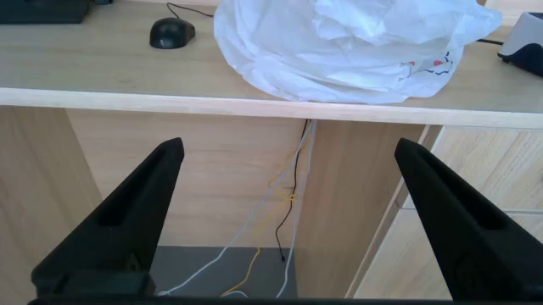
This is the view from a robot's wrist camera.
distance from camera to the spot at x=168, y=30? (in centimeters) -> Roughly 37.3 cm.
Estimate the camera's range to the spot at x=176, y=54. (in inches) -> I'd estimate 14.0 in.
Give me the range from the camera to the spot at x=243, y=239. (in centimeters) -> Looks like 107.3 cm.
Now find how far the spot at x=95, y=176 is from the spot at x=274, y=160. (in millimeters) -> Looks like 578 mm.
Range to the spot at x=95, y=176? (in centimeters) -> Approximately 87.6 cm.
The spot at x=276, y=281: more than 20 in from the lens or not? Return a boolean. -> true
